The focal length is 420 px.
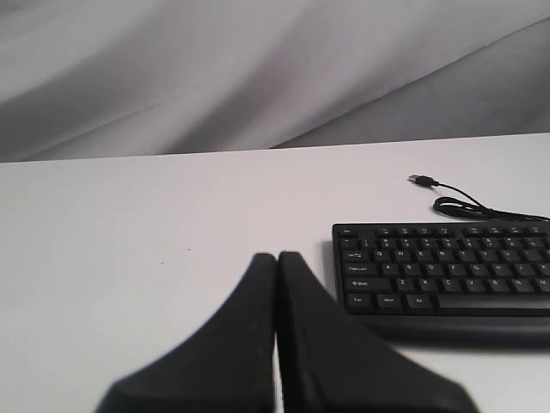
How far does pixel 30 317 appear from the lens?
388mm

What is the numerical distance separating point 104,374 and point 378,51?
0.650 m

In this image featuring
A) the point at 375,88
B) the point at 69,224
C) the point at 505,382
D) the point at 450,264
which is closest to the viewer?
the point at 505,382

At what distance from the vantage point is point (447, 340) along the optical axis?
333 millimetres

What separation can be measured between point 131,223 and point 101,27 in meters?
0.348

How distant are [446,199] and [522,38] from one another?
44.5 centimetres

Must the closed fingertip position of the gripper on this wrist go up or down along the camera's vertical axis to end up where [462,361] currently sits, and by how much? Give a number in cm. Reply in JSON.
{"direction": "down", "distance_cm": 10.2}

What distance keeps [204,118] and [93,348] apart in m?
0.508

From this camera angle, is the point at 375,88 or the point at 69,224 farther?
the point at 375,88

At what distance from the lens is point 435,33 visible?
740 mm

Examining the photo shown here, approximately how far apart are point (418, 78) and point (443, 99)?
0.236 feet

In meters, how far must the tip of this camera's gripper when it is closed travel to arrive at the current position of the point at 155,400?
0.070

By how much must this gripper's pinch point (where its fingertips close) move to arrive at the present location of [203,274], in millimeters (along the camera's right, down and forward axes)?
(-72, 55, 306)

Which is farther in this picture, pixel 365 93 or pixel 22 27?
pixel 365 93

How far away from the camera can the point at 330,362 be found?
6.4 cm

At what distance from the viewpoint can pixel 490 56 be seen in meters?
0.774

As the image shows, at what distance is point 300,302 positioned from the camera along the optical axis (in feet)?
0.290

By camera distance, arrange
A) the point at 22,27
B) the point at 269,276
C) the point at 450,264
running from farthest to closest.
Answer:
the point at 22,27, the point at 450,264, the point at 269,276

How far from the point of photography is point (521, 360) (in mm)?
328

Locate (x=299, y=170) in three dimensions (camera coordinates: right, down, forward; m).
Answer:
(0.036, -0.023, 0.584)

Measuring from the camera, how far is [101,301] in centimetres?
40.1

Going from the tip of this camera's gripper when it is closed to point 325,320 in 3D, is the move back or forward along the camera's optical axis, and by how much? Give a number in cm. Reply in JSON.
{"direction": "back", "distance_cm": 3.9}

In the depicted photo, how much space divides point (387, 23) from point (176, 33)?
351 millimetres

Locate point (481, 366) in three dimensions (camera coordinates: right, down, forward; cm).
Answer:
(15.9, 13.7, 32.5)

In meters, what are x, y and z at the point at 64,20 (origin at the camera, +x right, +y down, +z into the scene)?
(-0.317, -0.254, 0.650)

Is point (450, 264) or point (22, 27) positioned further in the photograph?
point (22, 27)

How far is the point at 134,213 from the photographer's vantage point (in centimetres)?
52.1
